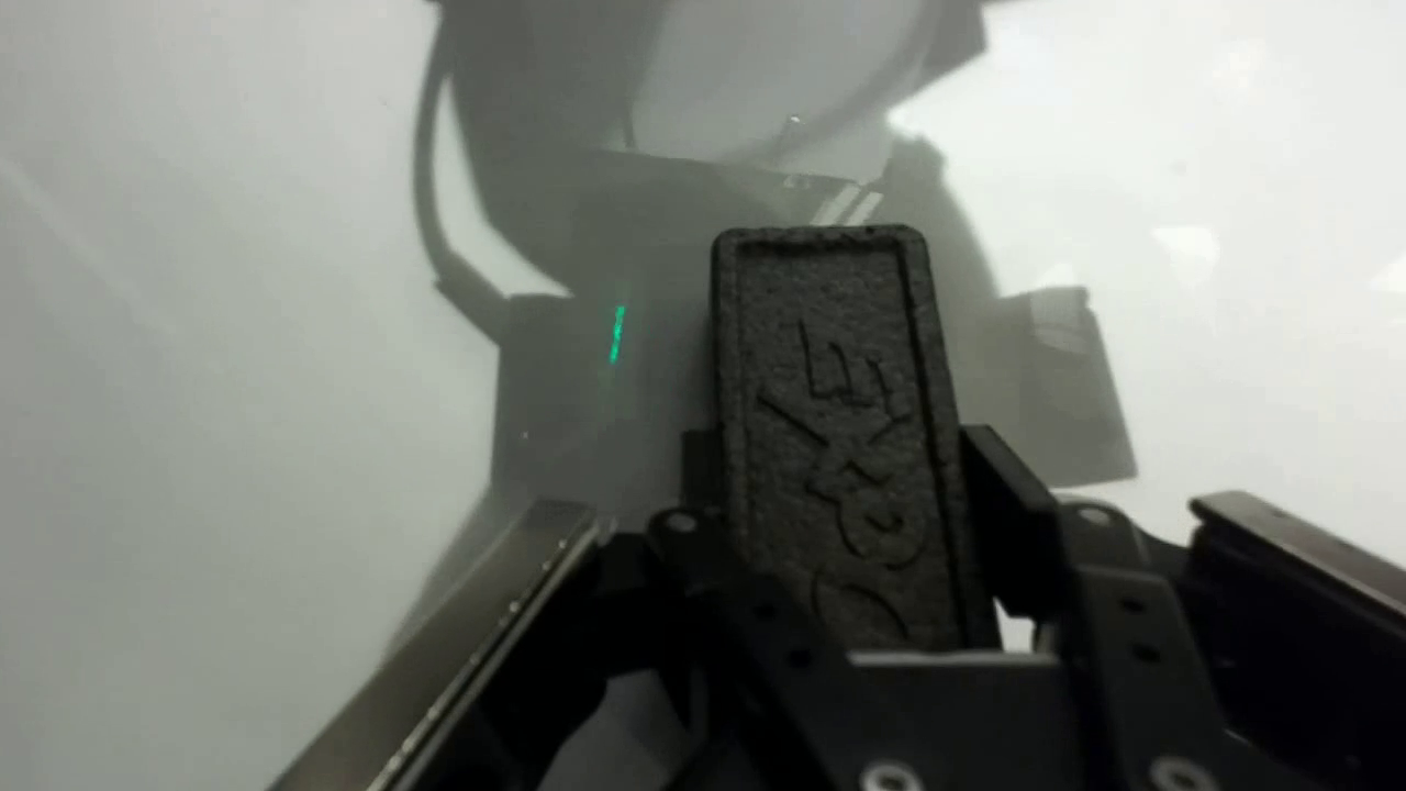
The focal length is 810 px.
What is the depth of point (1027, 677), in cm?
9.4
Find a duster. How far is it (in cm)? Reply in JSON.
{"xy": [829, 341], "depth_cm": 15.2}
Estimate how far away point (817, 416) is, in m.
0.145
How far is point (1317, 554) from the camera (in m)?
0.109
